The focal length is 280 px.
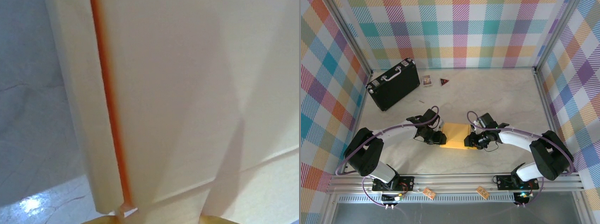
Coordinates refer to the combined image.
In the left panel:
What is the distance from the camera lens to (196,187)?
84mm

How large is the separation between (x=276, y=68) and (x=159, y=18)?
0.045 metres

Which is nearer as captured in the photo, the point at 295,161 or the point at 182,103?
the point at 182,103

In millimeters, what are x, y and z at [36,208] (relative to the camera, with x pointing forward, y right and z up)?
(105, -43, -37)

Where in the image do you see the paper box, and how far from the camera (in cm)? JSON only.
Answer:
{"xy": [217, 62], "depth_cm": 7.5}

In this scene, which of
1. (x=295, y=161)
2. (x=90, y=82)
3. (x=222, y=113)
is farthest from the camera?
(x=295, y=161)

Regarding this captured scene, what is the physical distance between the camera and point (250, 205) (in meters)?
0.098

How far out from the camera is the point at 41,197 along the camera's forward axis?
10.4cm

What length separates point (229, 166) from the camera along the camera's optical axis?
3.45 inches

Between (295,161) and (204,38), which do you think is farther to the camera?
(295,161)

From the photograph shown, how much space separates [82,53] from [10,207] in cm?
7.3

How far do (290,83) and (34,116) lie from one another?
0.287 feet

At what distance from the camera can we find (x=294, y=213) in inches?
4.54

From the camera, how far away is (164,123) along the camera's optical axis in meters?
0.072

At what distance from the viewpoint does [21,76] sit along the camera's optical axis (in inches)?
3.58

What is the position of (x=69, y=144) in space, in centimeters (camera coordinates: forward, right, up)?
(10.4, -3.0, -1.2)

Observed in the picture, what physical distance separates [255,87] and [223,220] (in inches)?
1.64

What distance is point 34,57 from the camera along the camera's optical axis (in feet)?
0.300
